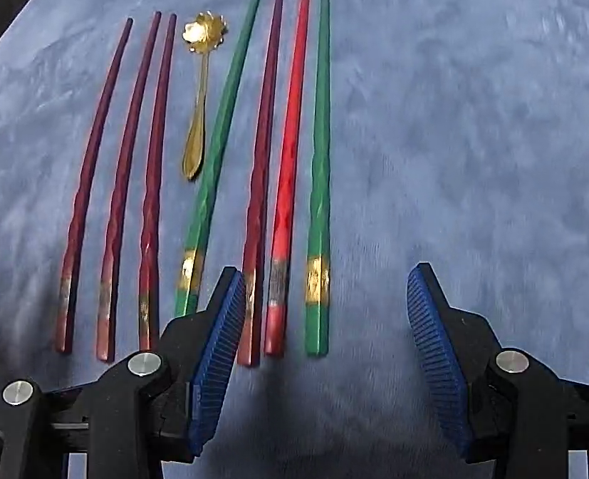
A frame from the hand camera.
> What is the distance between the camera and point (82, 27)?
31.0 centimeters
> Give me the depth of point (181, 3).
28.6 centimeters
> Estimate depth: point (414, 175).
18.8 centimeters
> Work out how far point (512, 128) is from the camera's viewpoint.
18.5 centimeters
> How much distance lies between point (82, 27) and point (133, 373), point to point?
34.0 centimeters
